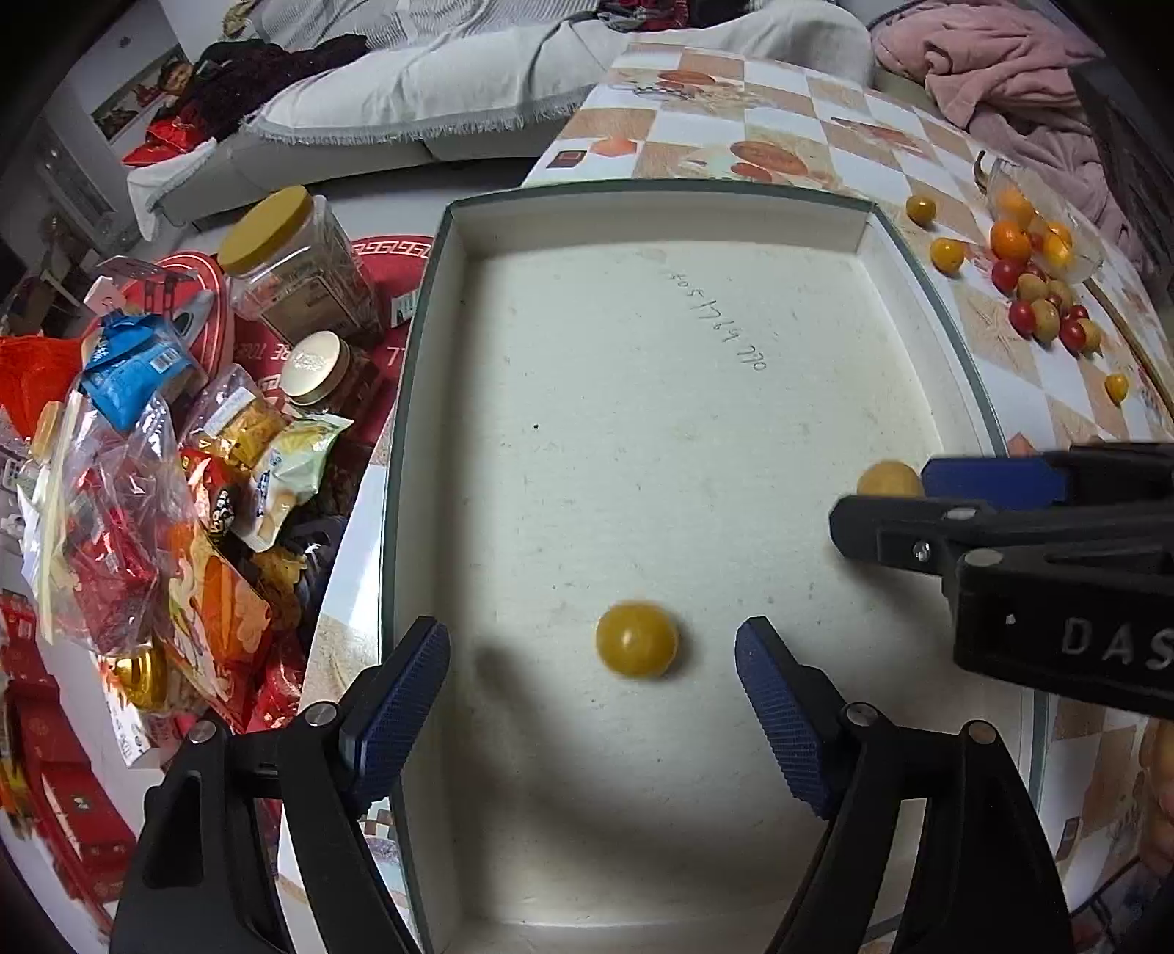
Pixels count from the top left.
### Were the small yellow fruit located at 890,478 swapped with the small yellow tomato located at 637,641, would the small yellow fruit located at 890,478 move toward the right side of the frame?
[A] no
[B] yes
A

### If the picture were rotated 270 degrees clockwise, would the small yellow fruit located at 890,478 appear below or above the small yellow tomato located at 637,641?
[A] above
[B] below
A

